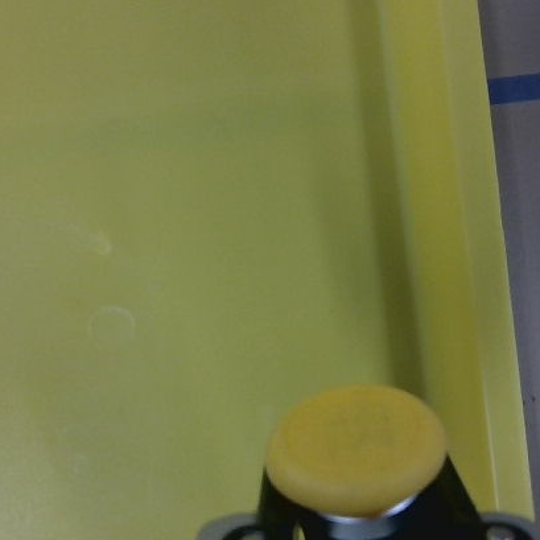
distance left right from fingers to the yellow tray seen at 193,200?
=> 5.3 centimeters to the left
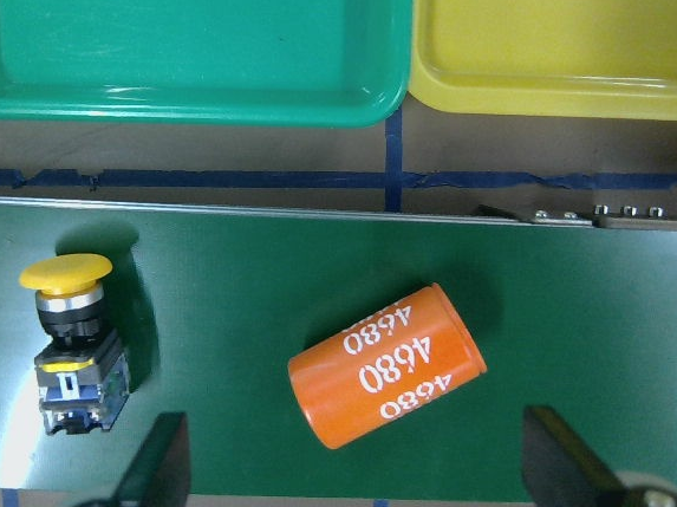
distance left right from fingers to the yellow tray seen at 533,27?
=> 11.7 centimeters to the right
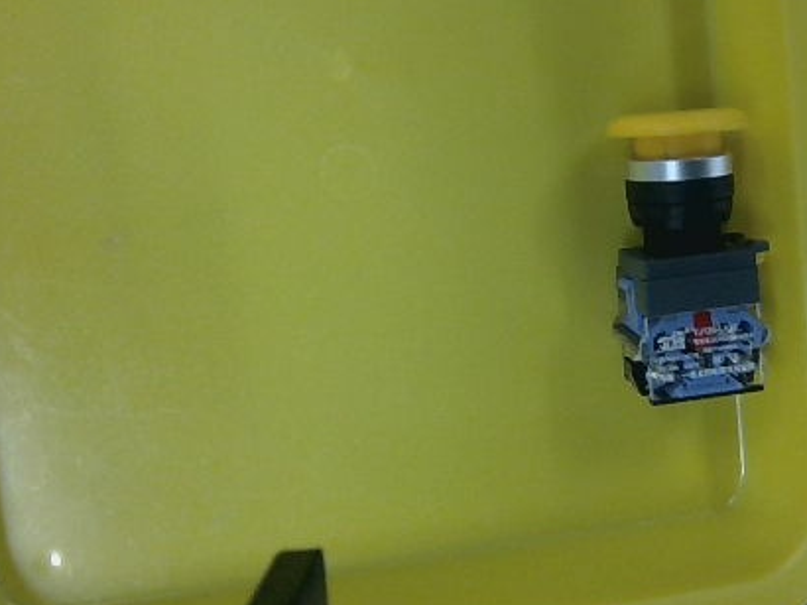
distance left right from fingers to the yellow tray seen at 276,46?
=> 8.2 centimeters to the left
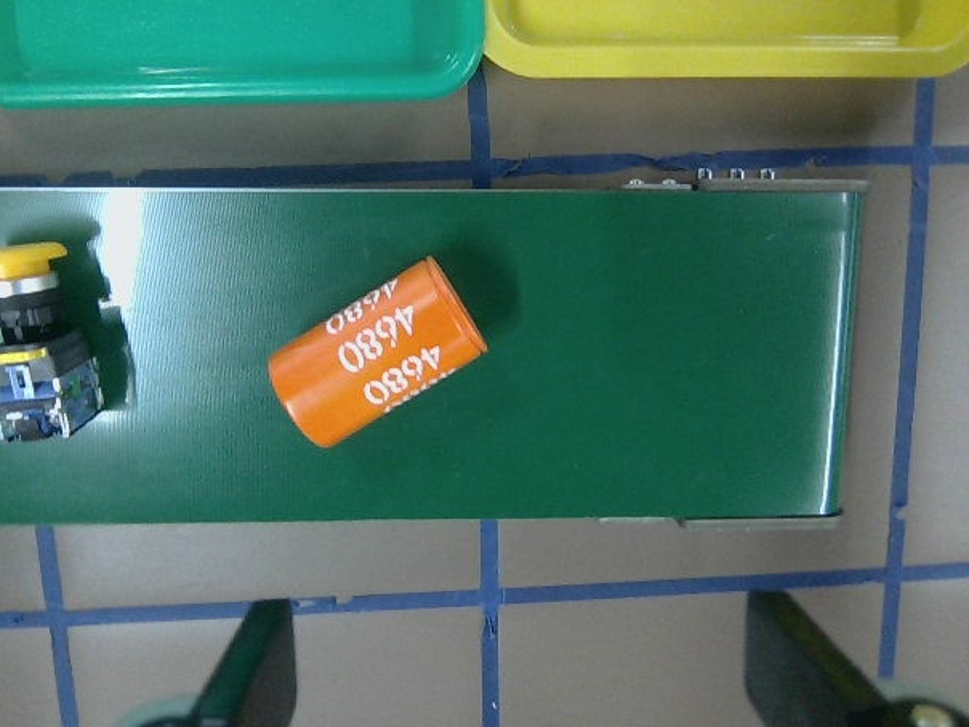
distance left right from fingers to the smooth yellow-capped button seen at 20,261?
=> 19.0 centimeters to the left
